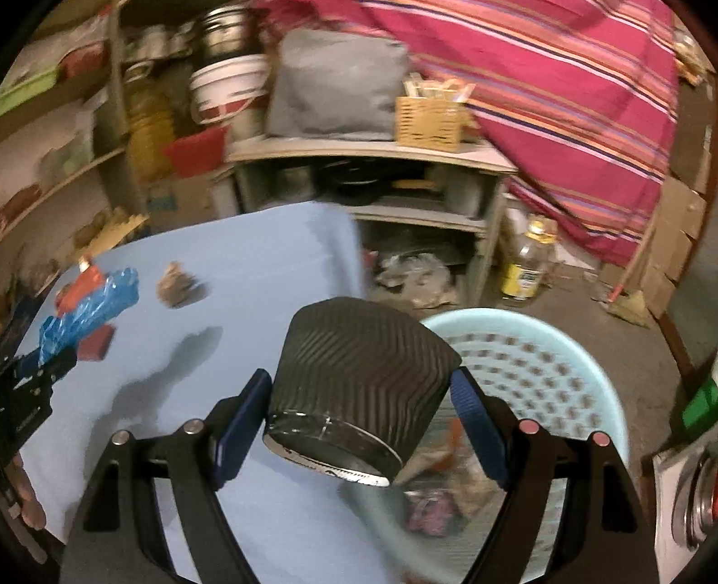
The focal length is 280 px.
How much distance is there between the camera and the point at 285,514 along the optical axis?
14.4 centimetres

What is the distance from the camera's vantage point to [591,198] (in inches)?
31.57

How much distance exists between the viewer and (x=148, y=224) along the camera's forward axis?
2.395 ft

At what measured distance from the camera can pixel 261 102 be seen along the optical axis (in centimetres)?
79.6

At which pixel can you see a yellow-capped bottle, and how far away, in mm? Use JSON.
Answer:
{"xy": [529, 262], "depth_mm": 864}

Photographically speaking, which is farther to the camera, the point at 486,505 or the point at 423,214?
the point at 423,214

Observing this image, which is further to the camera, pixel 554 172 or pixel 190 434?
pixel 554 172

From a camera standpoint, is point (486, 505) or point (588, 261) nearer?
point (486, 505)

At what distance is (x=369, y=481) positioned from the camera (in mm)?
88

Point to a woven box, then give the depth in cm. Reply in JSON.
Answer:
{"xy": [429, 117], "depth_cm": 55.3}

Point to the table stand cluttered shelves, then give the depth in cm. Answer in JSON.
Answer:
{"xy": [359, 153], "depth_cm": 61.5}

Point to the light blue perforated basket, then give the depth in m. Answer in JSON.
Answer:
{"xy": [562, 373], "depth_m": 0.230}

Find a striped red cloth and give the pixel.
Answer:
(562,86)

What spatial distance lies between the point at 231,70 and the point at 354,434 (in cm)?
105.4

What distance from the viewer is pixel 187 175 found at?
69.7 centimetres

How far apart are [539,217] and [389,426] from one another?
3.680 feet

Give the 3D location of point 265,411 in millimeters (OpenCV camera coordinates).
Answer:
(-35, 45, 95)

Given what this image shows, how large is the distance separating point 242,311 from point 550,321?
3.509ft

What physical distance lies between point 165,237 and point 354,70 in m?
0.602

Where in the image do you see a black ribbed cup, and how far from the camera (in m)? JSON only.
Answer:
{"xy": [359, 382], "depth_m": 0.096}

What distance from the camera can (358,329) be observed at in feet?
0.382

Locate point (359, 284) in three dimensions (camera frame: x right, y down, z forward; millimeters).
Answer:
(1, -10, 383)

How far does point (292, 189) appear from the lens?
0.835m
